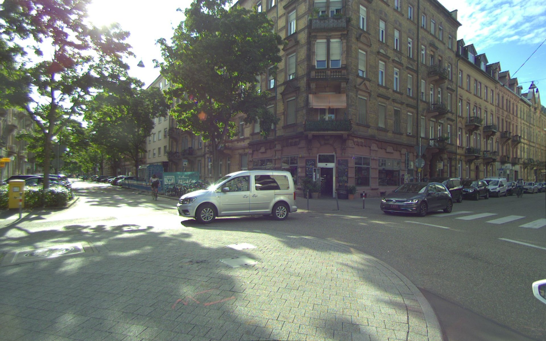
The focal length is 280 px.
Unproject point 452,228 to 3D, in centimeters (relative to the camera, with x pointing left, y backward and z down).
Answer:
(-535, -843, 161)

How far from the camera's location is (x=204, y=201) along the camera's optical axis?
9455mm

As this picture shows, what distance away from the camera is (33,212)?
11.2 m

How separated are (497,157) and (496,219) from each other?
41.8m

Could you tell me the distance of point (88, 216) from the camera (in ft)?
33.1

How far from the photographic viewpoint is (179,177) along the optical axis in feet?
84.4

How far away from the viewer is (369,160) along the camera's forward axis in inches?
858

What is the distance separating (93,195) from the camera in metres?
20.6

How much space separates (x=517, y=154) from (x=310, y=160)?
171ft

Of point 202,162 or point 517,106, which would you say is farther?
point 517,106

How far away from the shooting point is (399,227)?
8385 mm

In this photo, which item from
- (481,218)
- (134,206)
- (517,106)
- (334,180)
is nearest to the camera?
(481,218)

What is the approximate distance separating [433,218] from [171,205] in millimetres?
11901

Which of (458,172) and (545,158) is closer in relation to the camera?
(458,172)

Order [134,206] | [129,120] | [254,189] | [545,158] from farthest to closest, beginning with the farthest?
[545,158]
[129,120]
[134,206]
[254,189]

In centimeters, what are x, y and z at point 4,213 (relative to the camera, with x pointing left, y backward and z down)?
(1038, -1073, 150)

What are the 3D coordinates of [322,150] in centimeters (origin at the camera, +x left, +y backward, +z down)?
(-351, -2053, -155)

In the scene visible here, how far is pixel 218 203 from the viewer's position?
9.57 m

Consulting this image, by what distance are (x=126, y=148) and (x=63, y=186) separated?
25.5 meters

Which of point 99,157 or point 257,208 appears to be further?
point 99,157

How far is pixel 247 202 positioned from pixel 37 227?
599cm

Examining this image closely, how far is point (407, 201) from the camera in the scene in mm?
11662

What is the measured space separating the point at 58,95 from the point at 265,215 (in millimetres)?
12835
